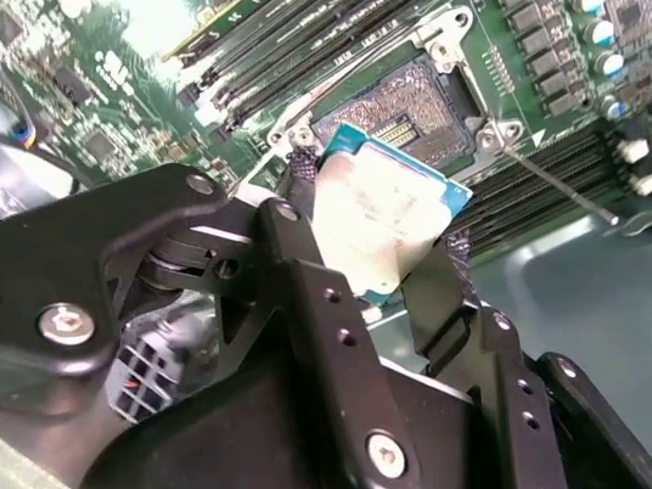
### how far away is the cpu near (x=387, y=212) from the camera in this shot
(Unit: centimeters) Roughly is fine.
14 cm.

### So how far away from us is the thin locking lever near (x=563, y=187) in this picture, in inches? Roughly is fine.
9 in.

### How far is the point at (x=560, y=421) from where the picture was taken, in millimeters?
101 mm.

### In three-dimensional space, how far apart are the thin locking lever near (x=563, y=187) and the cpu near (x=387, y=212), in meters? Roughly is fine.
0.14 m.

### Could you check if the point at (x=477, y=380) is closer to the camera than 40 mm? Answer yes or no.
No.

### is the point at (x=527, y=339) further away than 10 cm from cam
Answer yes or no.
Yes.

